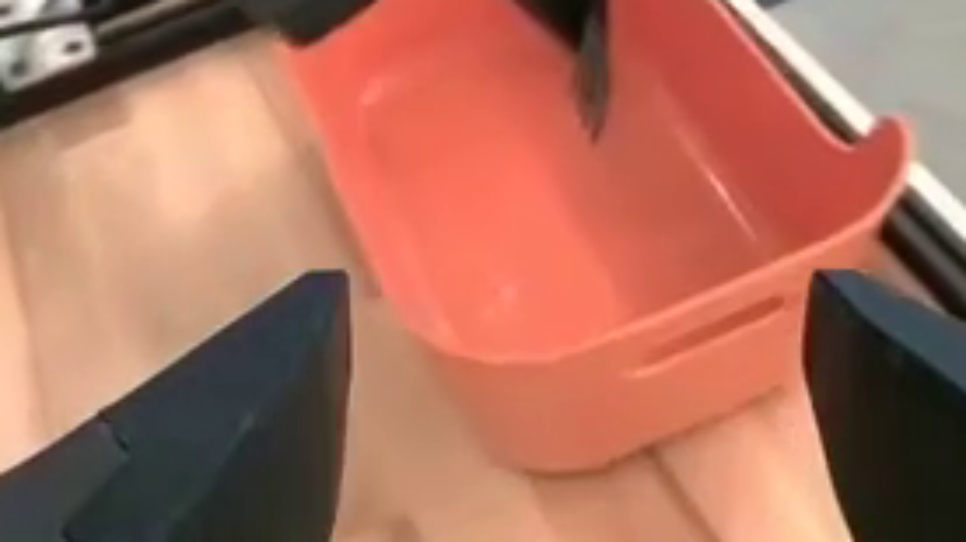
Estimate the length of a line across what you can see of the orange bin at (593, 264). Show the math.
Actual size ≈ 19.1 cm
Edge pixels: (425, 340), (731, 13)
Apparent size = √((731 − 425)² + (340 − 13)²) = 448 px
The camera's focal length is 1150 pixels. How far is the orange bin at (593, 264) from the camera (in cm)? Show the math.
Distance from the camera = focal length × actual size / apparent size = 1150 × 19.1 / 448 = 49.0 cm
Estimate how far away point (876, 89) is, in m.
1.679
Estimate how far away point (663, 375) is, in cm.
38.0
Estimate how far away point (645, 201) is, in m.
0.516
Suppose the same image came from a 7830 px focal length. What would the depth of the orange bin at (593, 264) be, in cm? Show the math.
Distance from the camera = focal length × actual size / apparent size = 7830 × 19.1 / 448 = 333.8 cm
